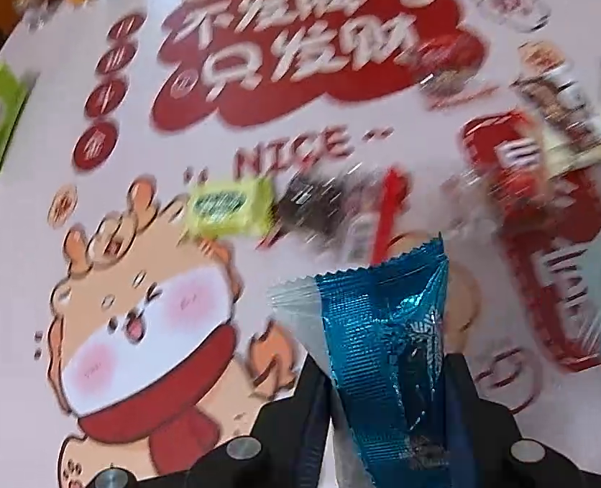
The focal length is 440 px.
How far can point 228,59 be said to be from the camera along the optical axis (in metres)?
0.414

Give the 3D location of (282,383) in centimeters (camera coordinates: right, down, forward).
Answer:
(-1.3, 8.7, 27.0)

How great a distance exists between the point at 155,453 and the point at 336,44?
1.241ft

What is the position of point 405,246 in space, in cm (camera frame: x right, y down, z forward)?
(7.0, 0.2, 29.2)

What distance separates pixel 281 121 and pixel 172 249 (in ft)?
0.449

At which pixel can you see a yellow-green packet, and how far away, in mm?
(231, 203), 315 mm

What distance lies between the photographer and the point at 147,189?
35.9 centimetres

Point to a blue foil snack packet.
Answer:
(388,335)

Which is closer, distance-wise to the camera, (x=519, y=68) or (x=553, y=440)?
(x=553, y=440)

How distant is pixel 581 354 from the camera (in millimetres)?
235

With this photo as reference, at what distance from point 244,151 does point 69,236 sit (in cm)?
17.4

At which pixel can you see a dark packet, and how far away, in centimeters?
[324, 207], 30.2 centimeters

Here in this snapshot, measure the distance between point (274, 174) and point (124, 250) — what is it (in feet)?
0.446

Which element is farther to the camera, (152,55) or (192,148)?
(152,55)

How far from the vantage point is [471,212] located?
293 mm

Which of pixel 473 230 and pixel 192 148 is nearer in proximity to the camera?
pixel 473 230

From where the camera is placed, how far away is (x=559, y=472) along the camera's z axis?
0.202 feet

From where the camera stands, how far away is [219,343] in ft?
0.948

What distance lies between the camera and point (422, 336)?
10.4 cm

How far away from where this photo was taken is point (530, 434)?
223mm

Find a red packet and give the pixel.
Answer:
(525,170)

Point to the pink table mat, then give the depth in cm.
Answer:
[21, 343], 32.4 cm
